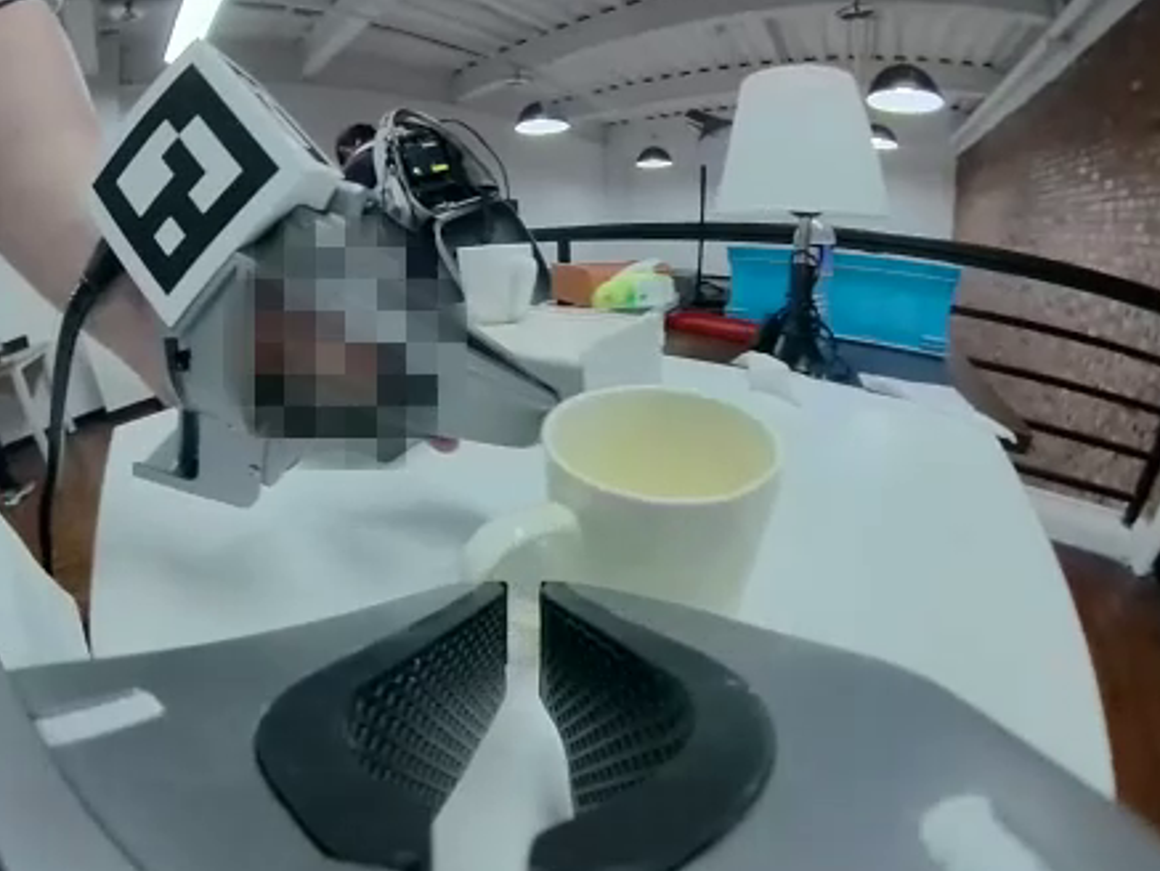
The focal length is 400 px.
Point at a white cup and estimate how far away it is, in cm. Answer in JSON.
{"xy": [500, 272], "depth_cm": 38.6}
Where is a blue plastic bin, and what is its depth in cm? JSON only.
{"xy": [861, 296], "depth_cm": 53.6}
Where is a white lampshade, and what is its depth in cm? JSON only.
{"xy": [800, 155], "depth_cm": 33.5}
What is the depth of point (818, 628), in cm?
13.7
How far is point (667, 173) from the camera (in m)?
5.042
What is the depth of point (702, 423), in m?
0.148
